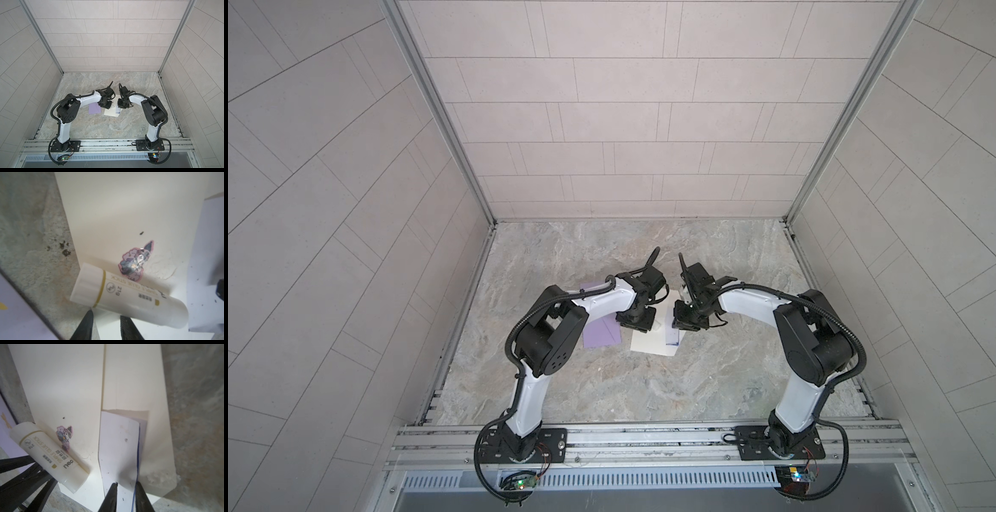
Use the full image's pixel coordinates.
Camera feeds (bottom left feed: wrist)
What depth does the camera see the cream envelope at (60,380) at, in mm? 85 millimeters
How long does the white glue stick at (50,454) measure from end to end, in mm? 92 millimeters
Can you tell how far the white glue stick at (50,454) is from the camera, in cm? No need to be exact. 10 centimeters
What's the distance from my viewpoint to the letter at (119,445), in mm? 87 millimeters
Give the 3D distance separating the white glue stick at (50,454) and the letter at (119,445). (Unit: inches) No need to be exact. 3 inches
